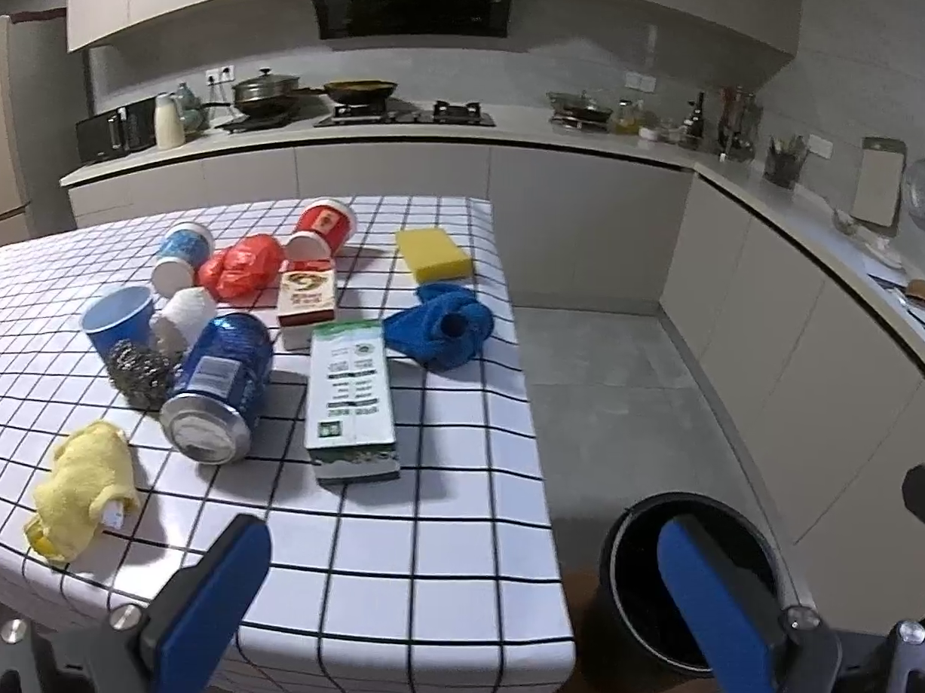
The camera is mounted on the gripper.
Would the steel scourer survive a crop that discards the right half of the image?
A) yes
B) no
A
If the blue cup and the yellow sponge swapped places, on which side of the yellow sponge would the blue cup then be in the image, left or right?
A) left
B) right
B
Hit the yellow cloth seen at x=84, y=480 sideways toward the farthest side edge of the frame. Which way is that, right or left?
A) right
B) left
A
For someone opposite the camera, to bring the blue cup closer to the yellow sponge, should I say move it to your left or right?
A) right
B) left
B
